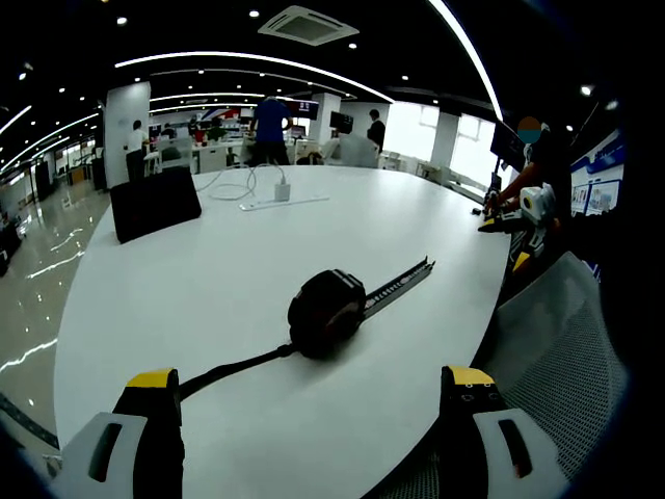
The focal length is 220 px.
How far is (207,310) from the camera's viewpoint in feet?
0.855

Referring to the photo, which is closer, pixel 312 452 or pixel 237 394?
pixel 312 452

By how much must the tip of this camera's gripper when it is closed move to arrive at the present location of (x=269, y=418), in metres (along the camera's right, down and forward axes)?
(-0.050, 0.086, 0.049)

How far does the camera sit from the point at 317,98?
5501 mm

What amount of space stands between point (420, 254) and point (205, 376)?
475 millimetres

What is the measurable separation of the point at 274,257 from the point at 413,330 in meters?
0.257

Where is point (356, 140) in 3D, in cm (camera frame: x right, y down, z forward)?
(31.3, -102.5, 164.9)

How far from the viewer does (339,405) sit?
0.605 ft

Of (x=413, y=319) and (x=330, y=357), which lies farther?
(x=413, y=319)

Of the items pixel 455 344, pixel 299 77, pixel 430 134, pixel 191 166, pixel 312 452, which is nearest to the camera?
pixel 312 452

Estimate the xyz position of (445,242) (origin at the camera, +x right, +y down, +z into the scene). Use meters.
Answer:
(0.360, -0.056, 0.561)

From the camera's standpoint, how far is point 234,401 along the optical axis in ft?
0.562

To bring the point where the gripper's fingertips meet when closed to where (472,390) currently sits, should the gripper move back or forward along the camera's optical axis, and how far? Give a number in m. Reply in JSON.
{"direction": "back", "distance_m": 0.048}

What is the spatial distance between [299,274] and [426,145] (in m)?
6.270

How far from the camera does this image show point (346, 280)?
21.3cm

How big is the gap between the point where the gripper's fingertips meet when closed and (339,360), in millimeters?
129

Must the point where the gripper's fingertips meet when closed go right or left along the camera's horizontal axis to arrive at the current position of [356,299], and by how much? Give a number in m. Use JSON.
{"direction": "right", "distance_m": 0.033}

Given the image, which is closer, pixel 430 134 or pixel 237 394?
pixel 237 394

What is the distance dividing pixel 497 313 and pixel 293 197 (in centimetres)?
64.6

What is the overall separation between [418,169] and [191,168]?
5.241 meters

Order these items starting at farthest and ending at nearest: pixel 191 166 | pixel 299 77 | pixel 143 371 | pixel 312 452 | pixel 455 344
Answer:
pixel 299 77 → pixel 191 166 → pixel 455 344 → pixel 143 371 → pixel 312 452

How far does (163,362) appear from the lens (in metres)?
0.183

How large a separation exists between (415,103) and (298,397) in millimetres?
6900

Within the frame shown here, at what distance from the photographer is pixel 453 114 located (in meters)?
3.941

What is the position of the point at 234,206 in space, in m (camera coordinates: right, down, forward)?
(-0.239, -0.157, 0.574)

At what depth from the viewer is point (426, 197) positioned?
1.072 m

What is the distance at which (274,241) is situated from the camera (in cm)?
43.2
